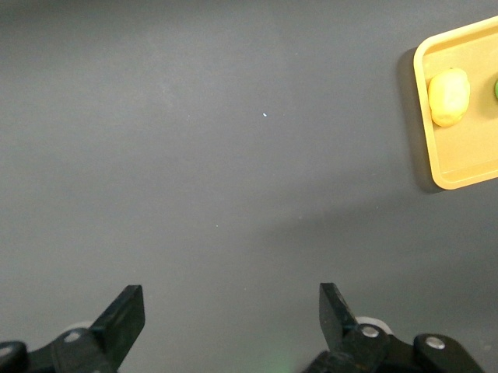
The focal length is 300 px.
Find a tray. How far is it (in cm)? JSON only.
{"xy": [459, 159], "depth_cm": 55.0}
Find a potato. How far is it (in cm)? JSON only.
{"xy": [449, 95], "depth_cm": 48.1}
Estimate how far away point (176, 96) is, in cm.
53.1
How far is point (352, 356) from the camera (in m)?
0.091
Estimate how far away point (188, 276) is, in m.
0.606
